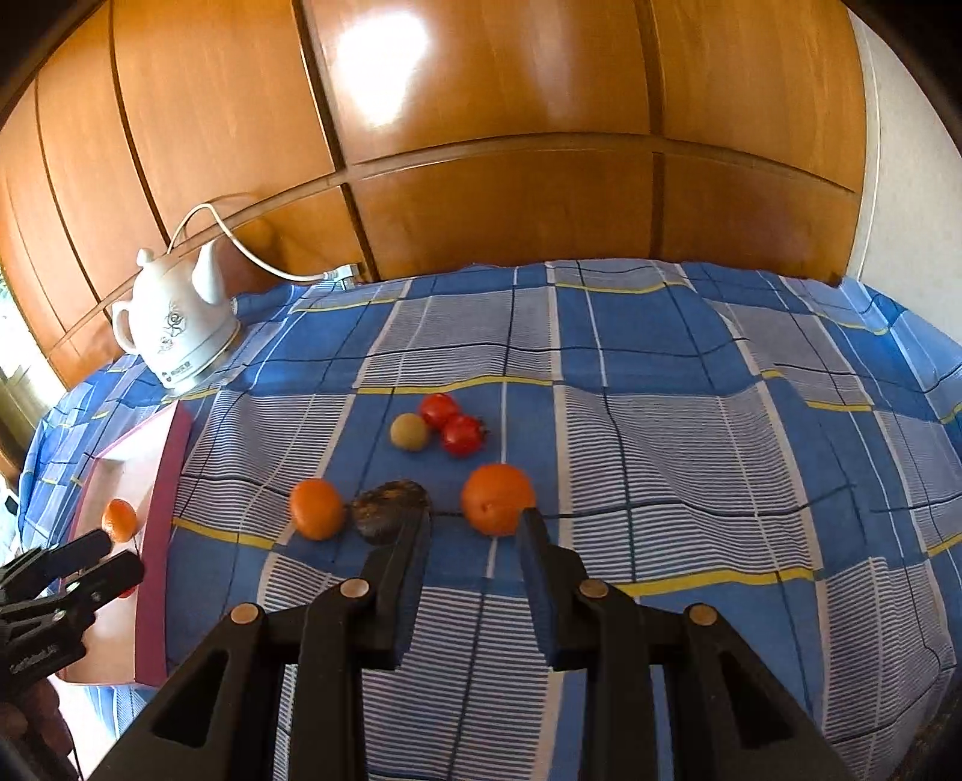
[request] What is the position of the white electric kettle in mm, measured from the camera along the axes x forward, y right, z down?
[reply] (328, -354, -118)
